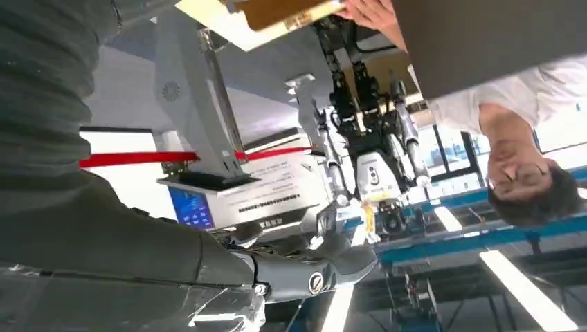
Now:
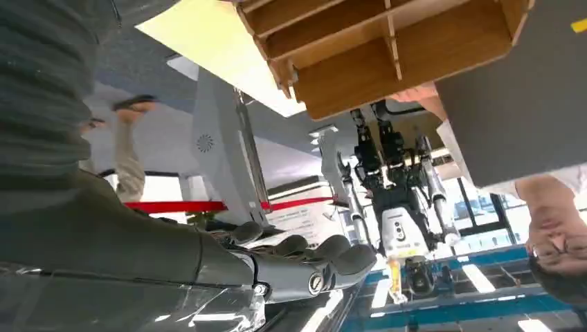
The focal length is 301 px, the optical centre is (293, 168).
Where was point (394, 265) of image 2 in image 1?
[369, 208]
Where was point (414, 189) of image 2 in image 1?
[389, 136]
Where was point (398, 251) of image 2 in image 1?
[372, 194]
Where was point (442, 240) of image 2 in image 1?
[414, 183]
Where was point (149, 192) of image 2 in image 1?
[121, 149]
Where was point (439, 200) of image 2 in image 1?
[412, 144]
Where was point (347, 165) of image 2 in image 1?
[322, 113]
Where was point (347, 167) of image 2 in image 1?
[322, 114]
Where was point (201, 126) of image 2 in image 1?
[165, 74]
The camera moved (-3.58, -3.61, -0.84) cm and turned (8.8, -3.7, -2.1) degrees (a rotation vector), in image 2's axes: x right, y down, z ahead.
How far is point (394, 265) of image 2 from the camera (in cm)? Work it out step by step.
Match in image 1: (369, 208)
Lens distortion: small
Corrected for the turn = (369, 208) rotated by (-8.8, 3.7, 2.1) degrees = (391, 261)
Parallax in y = 261 - 265 = -4 px, too small to triangulate
Depth by eye: about 206.5 cm
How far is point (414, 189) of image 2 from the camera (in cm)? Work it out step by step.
Match in image 1: (389, 136)
Lens distortion: small
Corrected for the turn = (389, 136) rotated by (-8.8, 3.7, 2.1) degrees = (411, 186)
Parallax in x = 411 - 414 = -3 px, too small to triangulate
Depth by eye: about 213.3 cm
